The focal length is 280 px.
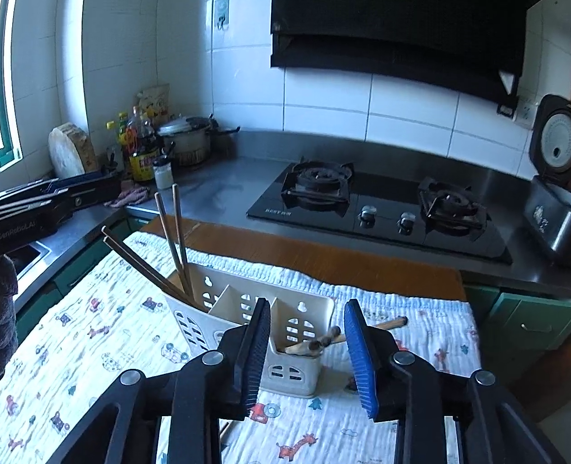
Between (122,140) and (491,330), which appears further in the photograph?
(122,140)

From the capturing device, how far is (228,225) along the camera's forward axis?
2.320ft

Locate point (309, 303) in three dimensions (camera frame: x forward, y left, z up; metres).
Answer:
(0.299, -0.026, -0.078)

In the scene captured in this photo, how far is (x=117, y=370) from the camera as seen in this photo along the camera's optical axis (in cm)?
33.4

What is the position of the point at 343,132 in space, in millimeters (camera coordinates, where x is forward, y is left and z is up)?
(1010, -218, 386)

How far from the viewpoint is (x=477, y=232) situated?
68.7cm

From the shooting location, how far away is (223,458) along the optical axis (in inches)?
9.60

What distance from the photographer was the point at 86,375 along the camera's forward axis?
1.033 feet

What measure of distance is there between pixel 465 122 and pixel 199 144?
3.393ft

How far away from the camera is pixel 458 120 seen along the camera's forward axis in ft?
2.692

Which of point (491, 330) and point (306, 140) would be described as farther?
point (306, 140)

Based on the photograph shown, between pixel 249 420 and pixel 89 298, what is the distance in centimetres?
40.8

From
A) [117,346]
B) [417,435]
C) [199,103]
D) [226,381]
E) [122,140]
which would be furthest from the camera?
[199,103]

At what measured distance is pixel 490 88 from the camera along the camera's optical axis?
66.5 cm

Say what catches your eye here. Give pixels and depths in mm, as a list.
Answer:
- wooden counter (328, 255): 590 mm
- printed cloth (102, 336): 384 mm

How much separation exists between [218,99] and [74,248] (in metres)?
0.828

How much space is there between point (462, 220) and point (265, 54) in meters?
0.925

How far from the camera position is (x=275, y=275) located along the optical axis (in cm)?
52.0
